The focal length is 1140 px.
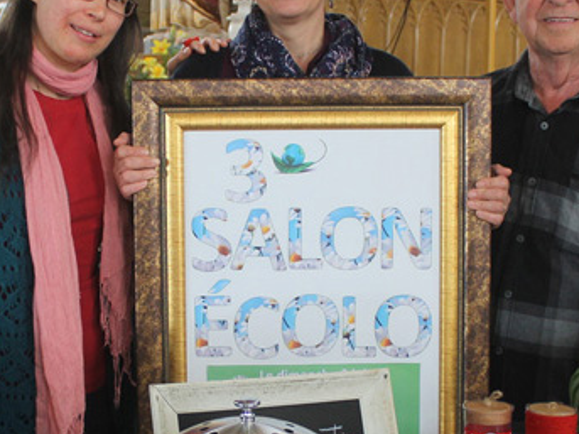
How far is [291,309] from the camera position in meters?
1.56

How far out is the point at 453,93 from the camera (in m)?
1.57

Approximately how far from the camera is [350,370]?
1489mm

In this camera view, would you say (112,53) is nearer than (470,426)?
No

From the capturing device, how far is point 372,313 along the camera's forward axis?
1570 millimetres

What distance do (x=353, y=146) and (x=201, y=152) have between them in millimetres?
206

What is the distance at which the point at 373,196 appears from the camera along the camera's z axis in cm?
158

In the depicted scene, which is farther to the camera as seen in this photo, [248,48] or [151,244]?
[248,48]

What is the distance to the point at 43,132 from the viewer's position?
1715mm

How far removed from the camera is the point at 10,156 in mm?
1666

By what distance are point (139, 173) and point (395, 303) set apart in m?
0.39

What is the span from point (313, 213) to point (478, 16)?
8.43m

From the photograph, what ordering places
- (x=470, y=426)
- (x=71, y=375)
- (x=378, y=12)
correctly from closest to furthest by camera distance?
(x=470, y=426) → (x=71, y=375) → (x=378, y=12)

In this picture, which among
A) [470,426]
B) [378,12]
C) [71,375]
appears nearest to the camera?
[470,426]

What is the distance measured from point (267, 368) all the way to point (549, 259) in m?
0.50

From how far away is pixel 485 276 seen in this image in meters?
1.59

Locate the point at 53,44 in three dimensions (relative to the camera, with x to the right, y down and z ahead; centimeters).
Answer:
(-35, -26, 170)

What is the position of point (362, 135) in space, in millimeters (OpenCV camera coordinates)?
(97, -109, 1576)

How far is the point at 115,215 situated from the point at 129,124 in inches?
7.9

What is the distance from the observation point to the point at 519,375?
1.79 meters

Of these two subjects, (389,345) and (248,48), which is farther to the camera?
(248,48)

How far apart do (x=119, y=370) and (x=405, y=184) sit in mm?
584

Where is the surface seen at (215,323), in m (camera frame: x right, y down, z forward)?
(-0.10, 0.14, 1.54)
